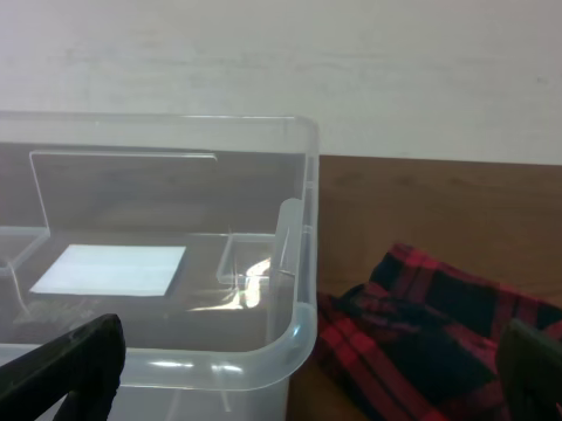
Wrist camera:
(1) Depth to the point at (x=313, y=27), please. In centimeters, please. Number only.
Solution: 50.4
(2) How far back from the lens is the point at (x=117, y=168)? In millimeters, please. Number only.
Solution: 379
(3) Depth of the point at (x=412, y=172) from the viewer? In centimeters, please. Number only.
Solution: 55.7
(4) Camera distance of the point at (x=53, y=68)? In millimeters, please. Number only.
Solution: 604
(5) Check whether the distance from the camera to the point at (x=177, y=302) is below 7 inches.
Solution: Nope
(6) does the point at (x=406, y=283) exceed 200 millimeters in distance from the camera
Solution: Yep
